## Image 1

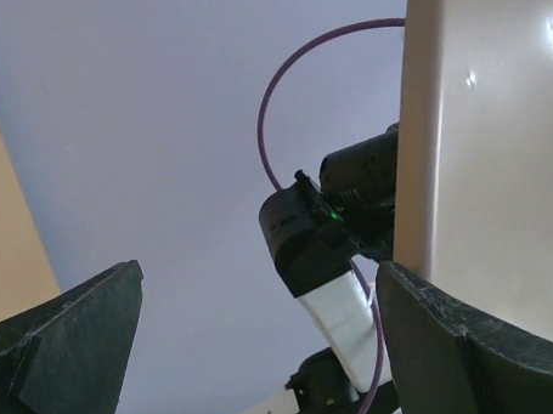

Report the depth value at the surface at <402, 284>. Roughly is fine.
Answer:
12 centimetres
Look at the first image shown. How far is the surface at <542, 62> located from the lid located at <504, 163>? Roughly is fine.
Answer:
6 centimetres
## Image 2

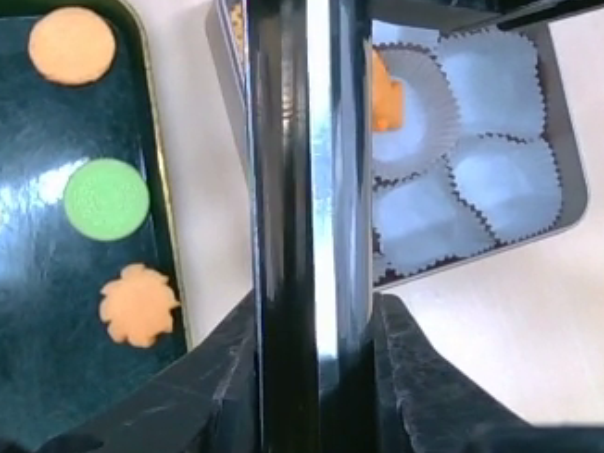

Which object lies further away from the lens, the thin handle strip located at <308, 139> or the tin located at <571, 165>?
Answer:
The tin
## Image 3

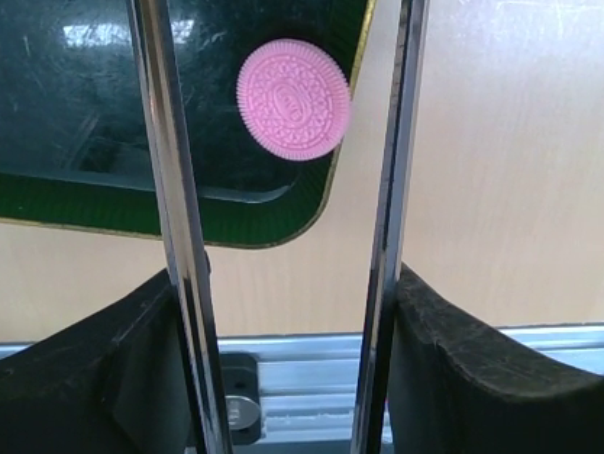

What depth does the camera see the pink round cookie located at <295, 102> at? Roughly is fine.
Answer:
20 centimetres
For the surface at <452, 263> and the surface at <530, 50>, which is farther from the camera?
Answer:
The surface at <452, 263>
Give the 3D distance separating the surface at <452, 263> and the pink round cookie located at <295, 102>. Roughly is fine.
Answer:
12 centimetres
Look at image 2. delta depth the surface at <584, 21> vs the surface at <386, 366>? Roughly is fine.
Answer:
37 centimetres
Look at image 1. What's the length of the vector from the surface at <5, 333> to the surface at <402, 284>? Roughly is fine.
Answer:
9 centimetres
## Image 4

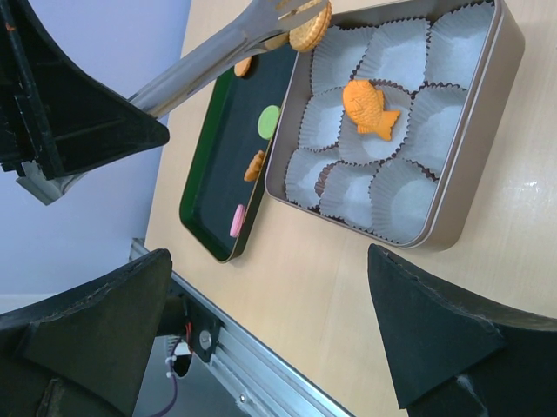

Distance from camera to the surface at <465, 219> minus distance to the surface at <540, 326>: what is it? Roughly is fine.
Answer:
20 centimetres
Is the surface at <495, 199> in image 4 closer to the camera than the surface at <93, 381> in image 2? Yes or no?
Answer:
Yes
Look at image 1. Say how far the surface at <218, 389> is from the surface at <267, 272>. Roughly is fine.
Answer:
25 centimetres
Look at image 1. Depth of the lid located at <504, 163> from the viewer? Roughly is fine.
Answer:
18 centimetres
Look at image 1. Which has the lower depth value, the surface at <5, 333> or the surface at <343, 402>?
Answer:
The surface at <5, 333>
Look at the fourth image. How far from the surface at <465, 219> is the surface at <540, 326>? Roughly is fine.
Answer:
22 centimetres
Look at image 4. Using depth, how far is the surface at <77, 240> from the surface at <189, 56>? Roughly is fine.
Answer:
59 centimetres
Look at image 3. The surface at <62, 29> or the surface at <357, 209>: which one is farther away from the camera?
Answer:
The surface at <357, 209>
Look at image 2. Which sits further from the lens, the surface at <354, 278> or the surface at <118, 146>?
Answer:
The surface at <118, 146>
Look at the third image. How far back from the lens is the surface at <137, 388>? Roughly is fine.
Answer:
9 centimetres
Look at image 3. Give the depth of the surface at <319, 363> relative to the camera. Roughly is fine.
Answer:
32 centimetres
